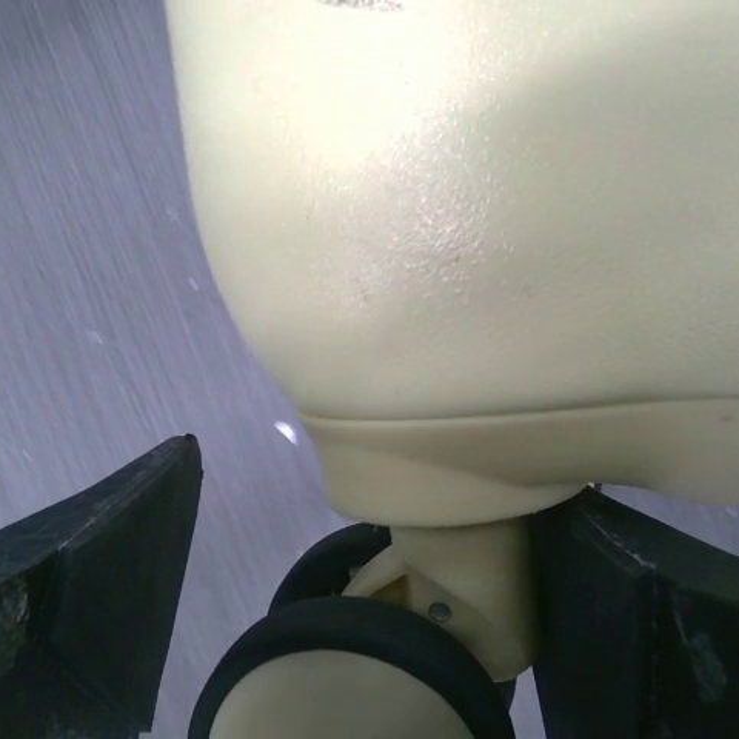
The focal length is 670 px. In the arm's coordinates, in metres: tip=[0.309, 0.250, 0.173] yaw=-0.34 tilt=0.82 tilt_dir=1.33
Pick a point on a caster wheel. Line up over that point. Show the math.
Caster wheel: at (347, 670)
Going straight down, the gripper lands at: (387, 397)
Offset right in the picture: about 0.006 m (measured parallel to the ground, though from here the point appears left of the landing spot)
Offset up in the picture: about -0.023 m
Picture right, in the arm's axes = (cos(yaw), sin(yaw)) = (cos(-0.34), sin(-0.34)) = (0.943, -0.333)
Picture up, in the arm's axes = (-sin(yaw), cos(yaw)) = (0.333, 0.943)
Move = offset right * picture right + offset up * picture up = 0.006 * (0.943, -0.333) + (-0.023) * (0.333, 0.943) = (-0.002, -0.024) m
Goal = tip + move = (0.309, 0.250) + (-0.002, -0.024) = (0.307, 0.226) m
Length of the move = sqrt((-0.002)^2 + (-0.024)^2) = 0.024 m
Lined up before moving (within 0.02 m)? 0.024 >= 0.02, so no
